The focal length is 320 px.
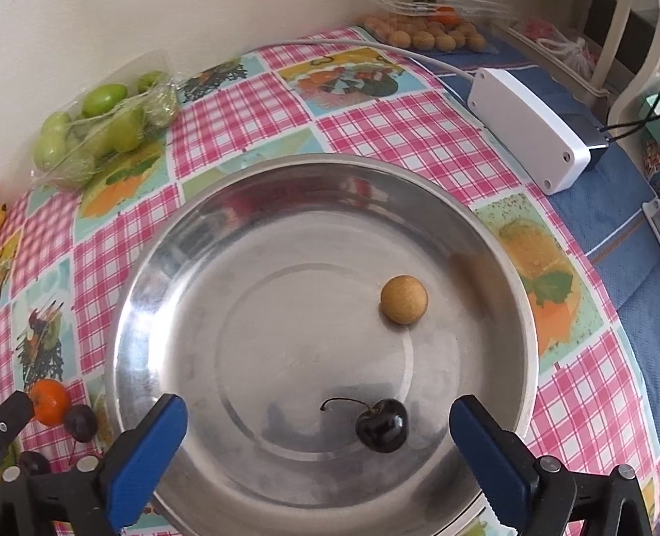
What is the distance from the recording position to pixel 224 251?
0.200 m

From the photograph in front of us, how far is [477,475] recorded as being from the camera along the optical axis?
7.5cm

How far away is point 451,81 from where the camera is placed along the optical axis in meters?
0.268

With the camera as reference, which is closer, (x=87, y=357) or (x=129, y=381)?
(x=129, y=381)

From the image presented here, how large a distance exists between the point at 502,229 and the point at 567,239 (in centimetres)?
5.8

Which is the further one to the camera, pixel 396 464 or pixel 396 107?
pixel 396 107

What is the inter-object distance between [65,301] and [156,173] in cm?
14.2

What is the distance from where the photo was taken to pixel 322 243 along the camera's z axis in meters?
0.199

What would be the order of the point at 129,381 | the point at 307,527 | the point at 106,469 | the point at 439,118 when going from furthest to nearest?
the point at 439,118 → the point at 129,381 → the point at 307,527 → the point at 106,469

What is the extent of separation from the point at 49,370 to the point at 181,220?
186 mm

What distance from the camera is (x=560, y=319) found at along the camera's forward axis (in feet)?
0.537

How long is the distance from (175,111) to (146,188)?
0.095 meters

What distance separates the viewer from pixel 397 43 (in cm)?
29.7

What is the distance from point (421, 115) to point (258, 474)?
29.2cm

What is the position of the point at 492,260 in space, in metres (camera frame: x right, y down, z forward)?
(0.086, -0.006, 0.153)

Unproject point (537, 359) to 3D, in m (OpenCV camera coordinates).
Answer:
(0.103, 0.042, 0.126)

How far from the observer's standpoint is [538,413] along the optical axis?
142 mm

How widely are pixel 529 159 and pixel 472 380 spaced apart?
17.9 cm

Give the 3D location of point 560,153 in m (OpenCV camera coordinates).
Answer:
(0.166, -0.088, 0.175)

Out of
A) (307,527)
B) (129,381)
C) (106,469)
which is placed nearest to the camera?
(106,469)

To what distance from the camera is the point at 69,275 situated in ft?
0.711

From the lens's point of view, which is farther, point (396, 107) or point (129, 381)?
point (396, 107)

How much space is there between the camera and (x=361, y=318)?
7.02 inches
